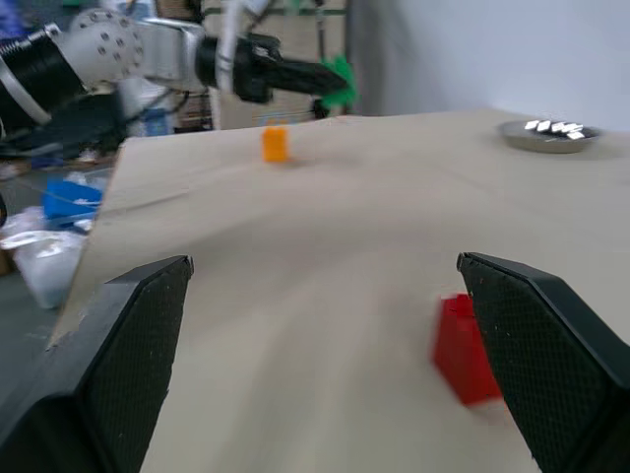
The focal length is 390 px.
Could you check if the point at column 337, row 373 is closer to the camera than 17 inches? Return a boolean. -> true
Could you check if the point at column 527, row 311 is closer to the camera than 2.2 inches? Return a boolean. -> false
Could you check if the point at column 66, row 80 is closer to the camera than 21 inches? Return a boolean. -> true
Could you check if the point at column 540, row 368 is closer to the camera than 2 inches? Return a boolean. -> false
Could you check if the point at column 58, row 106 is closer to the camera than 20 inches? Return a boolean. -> true
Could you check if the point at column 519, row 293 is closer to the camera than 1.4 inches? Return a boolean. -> false
